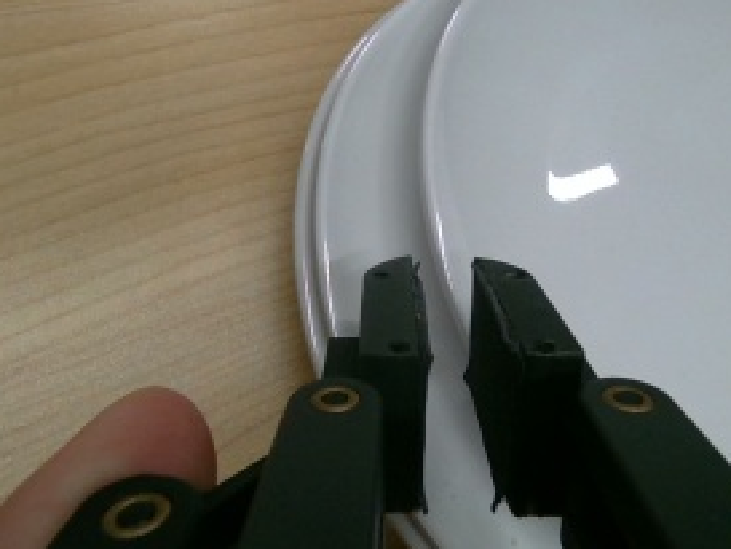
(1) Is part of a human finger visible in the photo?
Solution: Yes, at the lower left.
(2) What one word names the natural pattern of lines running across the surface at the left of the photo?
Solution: Woodgrain
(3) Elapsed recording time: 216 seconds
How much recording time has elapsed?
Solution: 216 seconds
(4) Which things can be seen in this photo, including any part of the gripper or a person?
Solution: White plates, wooden surface, black gripper jaws, fingertip
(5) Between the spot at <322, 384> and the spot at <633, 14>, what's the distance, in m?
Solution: 0.16
